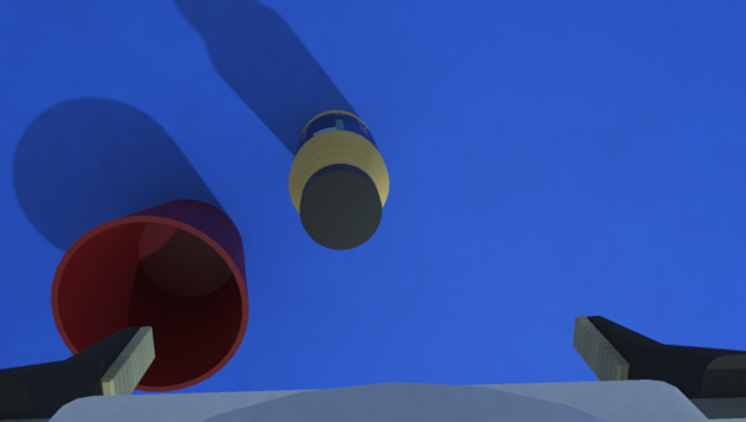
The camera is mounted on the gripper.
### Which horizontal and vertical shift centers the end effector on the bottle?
0.3 inches to the left / 0.6 inches up

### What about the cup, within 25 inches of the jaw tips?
yes

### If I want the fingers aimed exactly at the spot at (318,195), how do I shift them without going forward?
0.6 inches to the left / 0.4 inches up

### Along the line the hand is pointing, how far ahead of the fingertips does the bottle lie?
around 3.5 inches

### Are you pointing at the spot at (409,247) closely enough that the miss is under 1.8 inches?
no

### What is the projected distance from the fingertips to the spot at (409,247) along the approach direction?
around 8.9 inches

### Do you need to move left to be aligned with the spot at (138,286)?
yes

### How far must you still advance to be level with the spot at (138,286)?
around 8.1 inches

